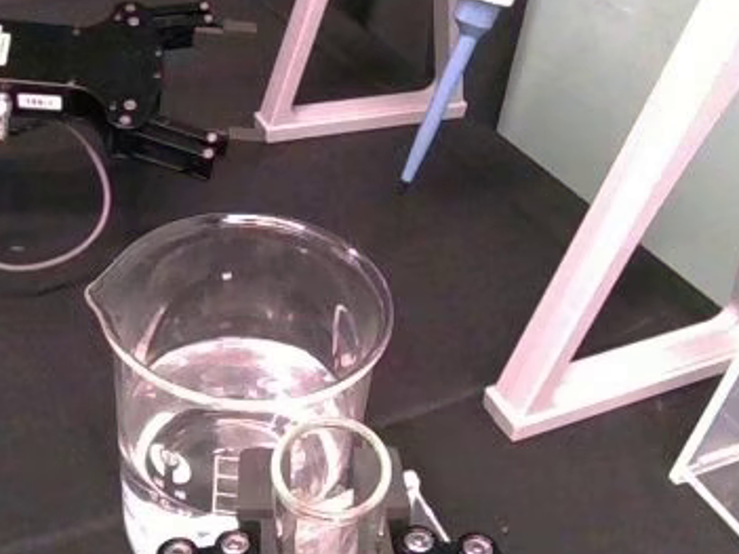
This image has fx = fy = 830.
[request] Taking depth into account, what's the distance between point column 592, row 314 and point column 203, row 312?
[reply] Around 6.5 inches
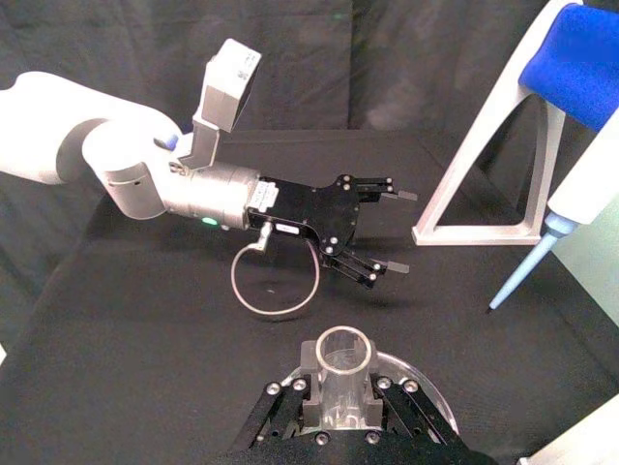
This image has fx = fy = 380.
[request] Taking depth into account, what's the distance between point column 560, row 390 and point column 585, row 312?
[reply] Around 4.4 inches
